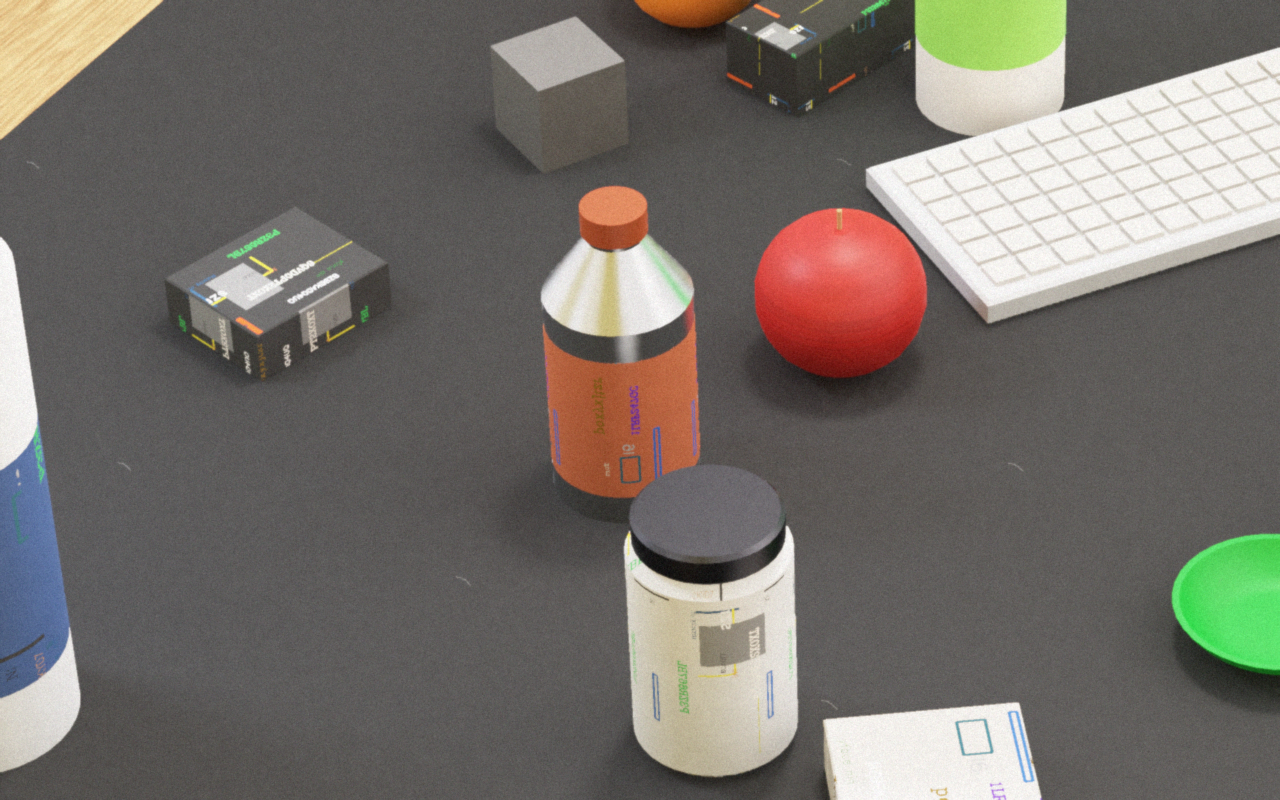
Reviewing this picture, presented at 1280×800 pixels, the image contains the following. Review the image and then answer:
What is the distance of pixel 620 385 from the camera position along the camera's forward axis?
1.988 meters

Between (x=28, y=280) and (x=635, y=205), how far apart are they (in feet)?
1.254

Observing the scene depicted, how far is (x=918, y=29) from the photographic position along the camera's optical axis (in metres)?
2.268

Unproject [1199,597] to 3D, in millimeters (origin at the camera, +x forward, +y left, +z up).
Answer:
(1963, -246, -87)

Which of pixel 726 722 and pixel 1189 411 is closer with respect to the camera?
pixel 726 722

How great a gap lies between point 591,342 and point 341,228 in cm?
29.1

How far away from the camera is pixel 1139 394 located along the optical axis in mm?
2097

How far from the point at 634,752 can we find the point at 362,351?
321 mm

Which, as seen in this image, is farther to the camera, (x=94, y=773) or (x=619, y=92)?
(x=619, y=92)

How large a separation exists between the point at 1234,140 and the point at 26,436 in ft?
2.257

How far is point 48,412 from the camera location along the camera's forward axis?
2.120m

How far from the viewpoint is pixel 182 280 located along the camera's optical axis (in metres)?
2.154

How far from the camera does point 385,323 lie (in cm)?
216.6

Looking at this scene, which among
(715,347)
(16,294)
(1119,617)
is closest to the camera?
(16,294)

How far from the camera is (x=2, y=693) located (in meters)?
1.894

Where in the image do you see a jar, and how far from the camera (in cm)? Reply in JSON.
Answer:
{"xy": [711, 620], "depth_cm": 183.7}

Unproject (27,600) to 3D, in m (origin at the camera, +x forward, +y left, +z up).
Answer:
(1.878, 0.257, -0.084)

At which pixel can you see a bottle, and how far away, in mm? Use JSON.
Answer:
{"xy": [618, 360], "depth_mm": 1980}

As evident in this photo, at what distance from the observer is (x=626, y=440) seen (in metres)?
2.007
